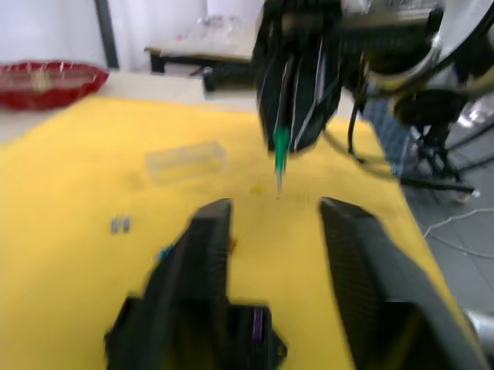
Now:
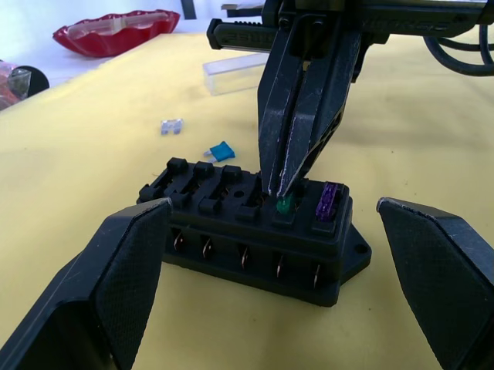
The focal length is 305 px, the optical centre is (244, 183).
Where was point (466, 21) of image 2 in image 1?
moved
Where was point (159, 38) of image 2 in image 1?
[88, 99]
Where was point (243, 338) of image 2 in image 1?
out of view
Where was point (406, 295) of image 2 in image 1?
on the gripper
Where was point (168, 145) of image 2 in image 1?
[120, 244]
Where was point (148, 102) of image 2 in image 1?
[91, 188]
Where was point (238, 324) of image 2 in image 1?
out of view
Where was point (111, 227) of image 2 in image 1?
on the gripper
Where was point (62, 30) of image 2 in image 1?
out of view
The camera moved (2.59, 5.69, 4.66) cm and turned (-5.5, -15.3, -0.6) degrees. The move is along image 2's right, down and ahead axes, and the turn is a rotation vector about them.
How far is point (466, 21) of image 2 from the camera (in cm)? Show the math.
In image 1: it moved, so can't triangulate
Depth by eye ≈ 11.4 cm
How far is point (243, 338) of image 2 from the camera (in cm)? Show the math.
In image 1: out of view, so can't triangulate
Depth by eye ≈ 11.5 cm
